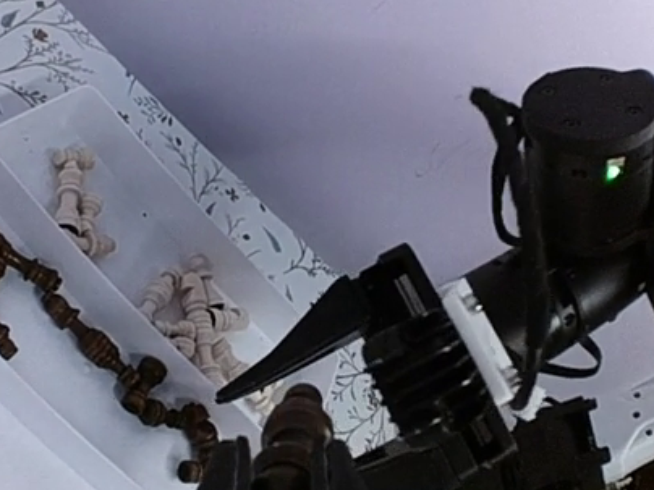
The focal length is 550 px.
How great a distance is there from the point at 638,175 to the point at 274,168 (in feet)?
1.274

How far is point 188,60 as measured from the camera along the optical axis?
48.1 cm

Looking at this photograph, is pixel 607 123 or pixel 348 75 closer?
pixel 607 123

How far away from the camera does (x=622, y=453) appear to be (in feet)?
1.197

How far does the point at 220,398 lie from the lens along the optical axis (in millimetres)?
233

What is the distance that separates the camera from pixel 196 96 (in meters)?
0.500

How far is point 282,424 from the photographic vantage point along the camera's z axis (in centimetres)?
10.3

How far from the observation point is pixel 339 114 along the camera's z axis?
499 millimetres

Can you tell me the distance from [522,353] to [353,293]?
0.245ft

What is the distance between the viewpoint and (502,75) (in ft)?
1.509

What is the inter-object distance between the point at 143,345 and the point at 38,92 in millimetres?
197

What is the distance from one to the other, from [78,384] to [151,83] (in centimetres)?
32.9

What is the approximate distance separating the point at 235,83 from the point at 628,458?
46.6cm

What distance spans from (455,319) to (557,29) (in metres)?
0.391

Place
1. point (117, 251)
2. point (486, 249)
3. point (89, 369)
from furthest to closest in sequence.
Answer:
point (486, 249) > point (117, 251) > point (89, 369)

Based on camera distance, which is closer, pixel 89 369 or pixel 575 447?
pixel 89 369

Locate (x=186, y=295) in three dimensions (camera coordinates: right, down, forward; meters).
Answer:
(-0.090, 0.033, 0.349)

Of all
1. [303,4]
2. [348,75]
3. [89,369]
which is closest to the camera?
[89,369]

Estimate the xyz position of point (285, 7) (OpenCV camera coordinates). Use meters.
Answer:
(-0.034, -0.206, 0.448)

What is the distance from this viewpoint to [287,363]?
0.729 ft

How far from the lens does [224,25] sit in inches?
18.15

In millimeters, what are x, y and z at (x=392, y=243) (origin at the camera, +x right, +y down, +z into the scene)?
(68, -1, 570)
